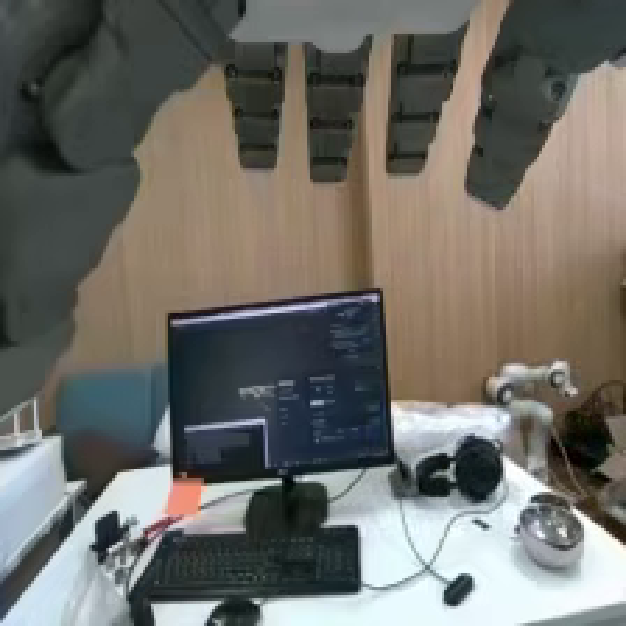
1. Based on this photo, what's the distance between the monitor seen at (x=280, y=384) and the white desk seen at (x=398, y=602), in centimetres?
43.7 centimetres
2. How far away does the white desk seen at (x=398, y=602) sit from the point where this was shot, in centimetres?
67.3 centimetres
